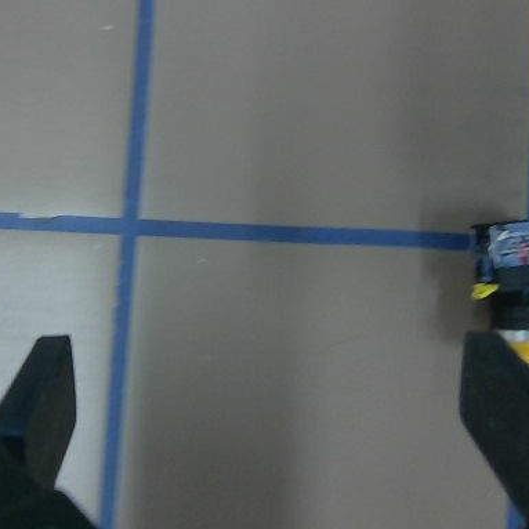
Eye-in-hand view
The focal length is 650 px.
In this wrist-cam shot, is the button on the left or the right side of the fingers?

right

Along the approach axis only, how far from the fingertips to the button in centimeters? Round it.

about 20 centimetres

